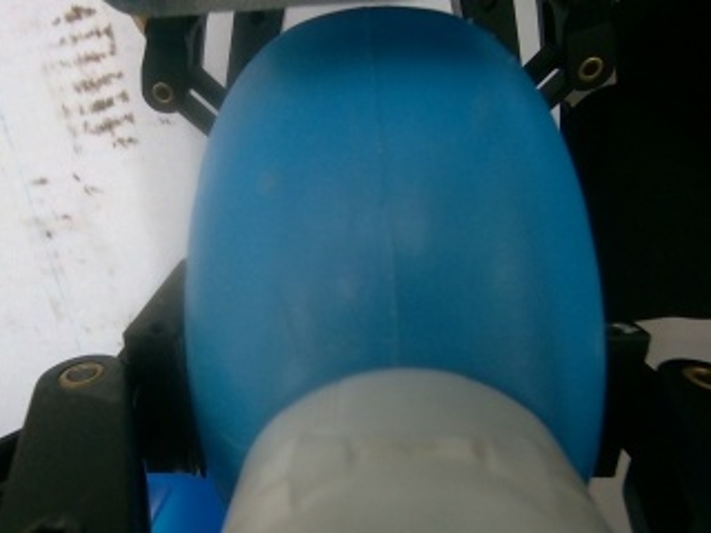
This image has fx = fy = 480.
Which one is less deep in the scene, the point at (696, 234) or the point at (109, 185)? The point at (109, 185).
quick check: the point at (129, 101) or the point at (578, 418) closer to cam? The point at (578, 418).
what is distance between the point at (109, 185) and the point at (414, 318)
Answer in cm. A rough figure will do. 26 cm.
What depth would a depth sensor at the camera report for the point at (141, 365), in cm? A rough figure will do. 8 cm.
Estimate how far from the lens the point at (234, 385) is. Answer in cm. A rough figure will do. 7 cm.
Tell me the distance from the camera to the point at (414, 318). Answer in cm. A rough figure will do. 6 cm.
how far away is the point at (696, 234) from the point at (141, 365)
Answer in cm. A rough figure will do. 42 cm.
